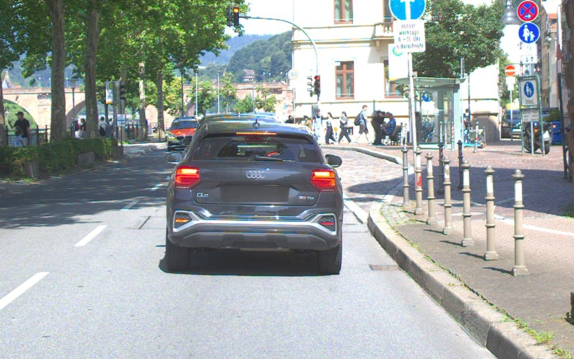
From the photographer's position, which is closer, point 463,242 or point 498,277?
point 498,277

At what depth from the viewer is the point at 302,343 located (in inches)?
406

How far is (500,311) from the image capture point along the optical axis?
10.6 meters

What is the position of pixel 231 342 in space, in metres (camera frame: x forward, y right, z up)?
(10.29, -0.39, -1.13)

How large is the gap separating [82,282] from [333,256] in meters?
2.51

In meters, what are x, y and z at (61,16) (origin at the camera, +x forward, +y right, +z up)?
(60.66, -9.36, 6.73)

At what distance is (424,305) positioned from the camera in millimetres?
12481

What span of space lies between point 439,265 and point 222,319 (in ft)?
11.6

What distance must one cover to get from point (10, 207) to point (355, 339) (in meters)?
16.6

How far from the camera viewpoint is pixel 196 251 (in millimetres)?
14344

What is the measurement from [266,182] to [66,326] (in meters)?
3.36

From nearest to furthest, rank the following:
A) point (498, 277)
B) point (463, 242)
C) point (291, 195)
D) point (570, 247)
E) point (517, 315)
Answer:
point (517, 315) < point (498, 277) < point (291, 195) < point (570, 247) < point (463, 242)

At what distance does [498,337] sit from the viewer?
32.9 ft

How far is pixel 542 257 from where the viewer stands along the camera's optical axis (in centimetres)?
1425

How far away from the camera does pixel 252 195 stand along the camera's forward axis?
14.1 meters

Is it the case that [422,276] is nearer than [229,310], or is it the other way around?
[229,310]

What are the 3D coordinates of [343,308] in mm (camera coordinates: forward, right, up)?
(12231, 471, -1067)

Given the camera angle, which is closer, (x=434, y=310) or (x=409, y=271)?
(x=434, y=310)

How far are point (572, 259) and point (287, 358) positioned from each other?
5.09m

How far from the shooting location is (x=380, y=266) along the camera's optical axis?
15.8m

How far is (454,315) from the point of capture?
1188 cm

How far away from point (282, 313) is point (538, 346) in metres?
3.28

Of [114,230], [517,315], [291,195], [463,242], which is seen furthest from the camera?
[114,230]
